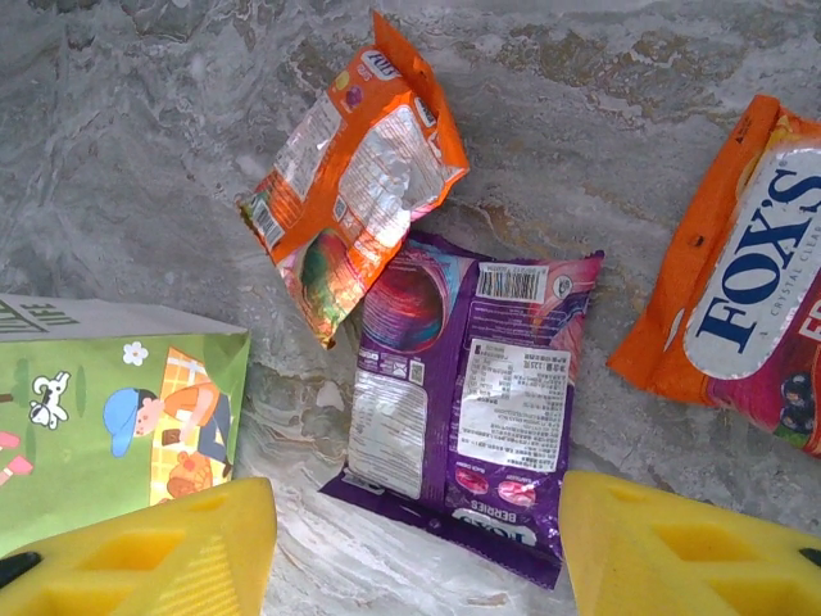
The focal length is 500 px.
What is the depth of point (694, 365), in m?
0.211
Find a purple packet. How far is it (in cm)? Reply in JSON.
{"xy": [468, 386], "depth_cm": 24.8}
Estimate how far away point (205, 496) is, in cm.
8.2
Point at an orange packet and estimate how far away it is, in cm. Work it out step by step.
Location: (353, 168)
Opposite edges: (279, 274), (434, 73)
Apparent size = √((434 - 279)² + (274 - 73)²) = 254 px
Actual size ≈ 14.8 cm
Depth = focal length · actual size / apparent size = 500 · 14.8 / 254 = 29.1 cm
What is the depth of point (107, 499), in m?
0.255
